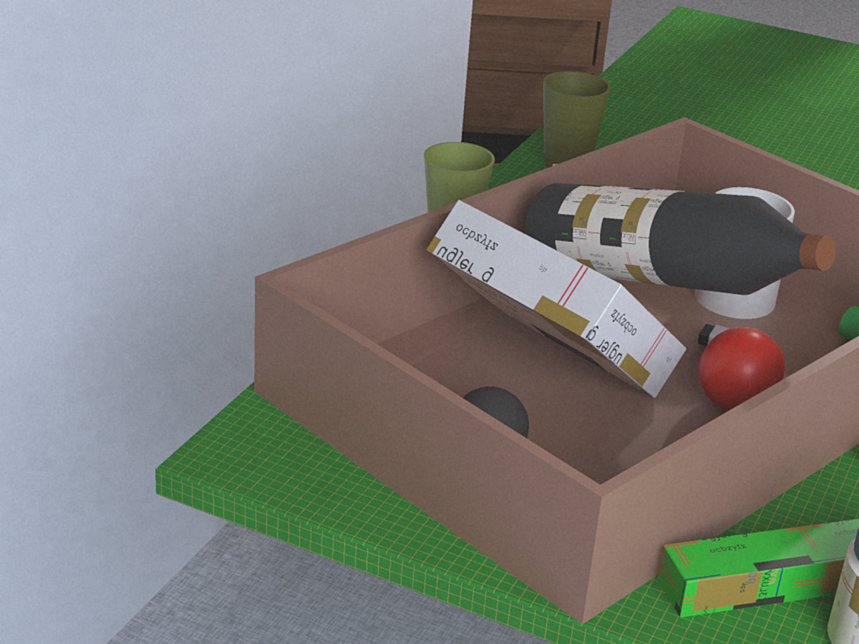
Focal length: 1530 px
farther target (the cup at pixel (572, 114), the bottle at pixel (675, 236)): cup
Euclidean distance the cup at pixel (572, 114) to the box at pixel (557, 298) (feet): 1.7
closest to lens, point (695, 635) or the box at pixel (557, 298): point (695, 635)
point (404, 241) / point (704, 196) distance (feet): 0.9
camera depth of point (704, 196) (feet): 4.5
d(the bottle at pixel (675, 236), point (790, 476)) (feet): 0.8
